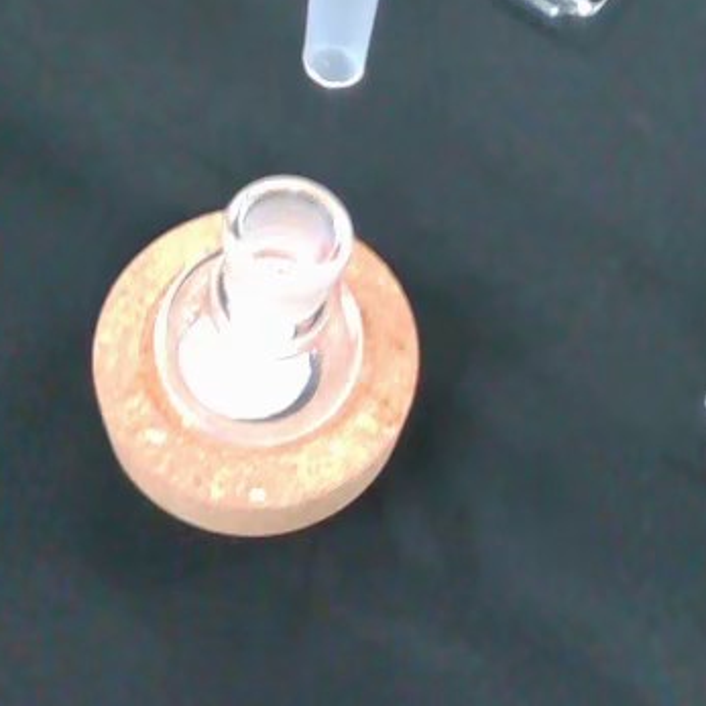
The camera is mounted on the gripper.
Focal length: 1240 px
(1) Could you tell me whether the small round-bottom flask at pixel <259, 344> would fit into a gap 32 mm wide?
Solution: no
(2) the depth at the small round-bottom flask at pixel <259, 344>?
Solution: 291 mm
